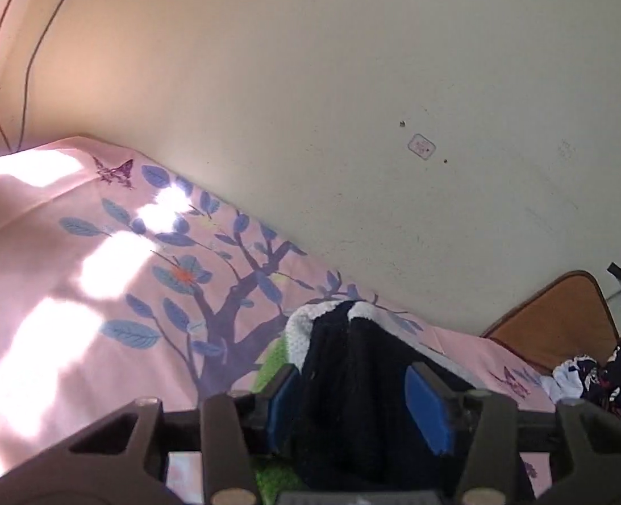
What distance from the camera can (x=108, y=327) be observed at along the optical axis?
26.4 cm

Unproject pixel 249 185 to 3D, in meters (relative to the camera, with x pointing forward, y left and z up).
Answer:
(0.542, 0.079, 0.086)

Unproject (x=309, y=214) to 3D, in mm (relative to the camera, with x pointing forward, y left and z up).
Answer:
(560, 2, 50)

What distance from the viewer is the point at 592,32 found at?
0.453 metres

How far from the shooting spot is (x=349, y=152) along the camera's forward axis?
1.738 ft

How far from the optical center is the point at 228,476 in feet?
0.218

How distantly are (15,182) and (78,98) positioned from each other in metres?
0.208

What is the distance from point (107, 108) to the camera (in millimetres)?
492

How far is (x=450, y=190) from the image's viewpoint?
550 mm

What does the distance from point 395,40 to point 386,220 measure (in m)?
0.241

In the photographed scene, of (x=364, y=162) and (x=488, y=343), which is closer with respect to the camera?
(x=364, y=162)

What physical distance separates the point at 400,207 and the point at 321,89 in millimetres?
189

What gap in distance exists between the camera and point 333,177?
0.542 meters

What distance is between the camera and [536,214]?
566 millimetres

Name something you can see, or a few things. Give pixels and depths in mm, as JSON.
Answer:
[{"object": "pink tree-print bedsheet", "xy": [36, 282], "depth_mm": 255}]

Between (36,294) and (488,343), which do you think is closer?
(36,294)

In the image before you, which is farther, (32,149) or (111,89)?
(111,89)

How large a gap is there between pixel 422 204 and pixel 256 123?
0.802 ft
